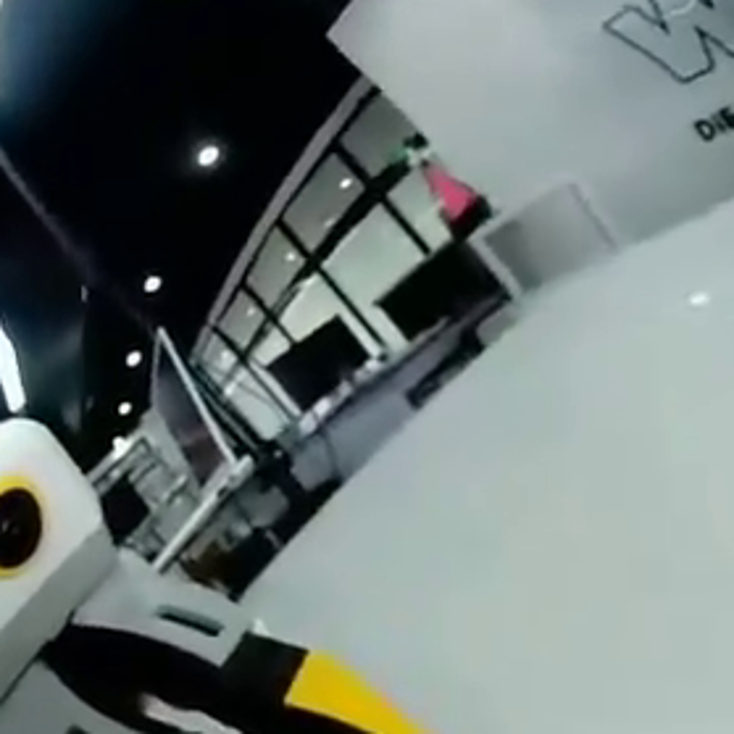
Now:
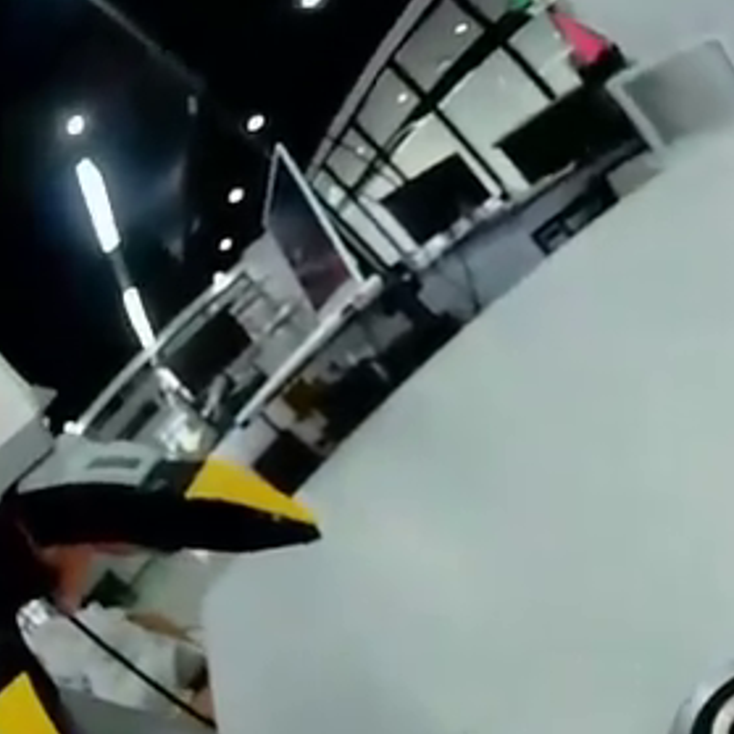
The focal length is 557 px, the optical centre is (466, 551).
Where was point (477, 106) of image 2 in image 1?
[358, 264]
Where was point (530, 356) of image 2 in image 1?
[369, 528]
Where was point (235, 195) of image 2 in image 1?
[133, 359]
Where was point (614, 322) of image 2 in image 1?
[434, 491]
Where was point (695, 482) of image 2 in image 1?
[458, 628]
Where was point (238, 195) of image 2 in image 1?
[135, 359]
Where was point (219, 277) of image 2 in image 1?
[119, 443]
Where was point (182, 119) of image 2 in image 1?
[77, 304]
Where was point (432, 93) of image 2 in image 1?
[317, 252]
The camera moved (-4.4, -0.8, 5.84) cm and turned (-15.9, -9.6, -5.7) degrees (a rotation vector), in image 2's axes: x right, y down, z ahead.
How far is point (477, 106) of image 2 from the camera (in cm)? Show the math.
In image 1: (358, 264)
Lens distortion: too large to triangulate
Depth: about 261.9 cm
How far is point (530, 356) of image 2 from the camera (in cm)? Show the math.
In image 1: (369, 528)
Lens distortion: too large to triangulate
Depth: about 40.6 cm
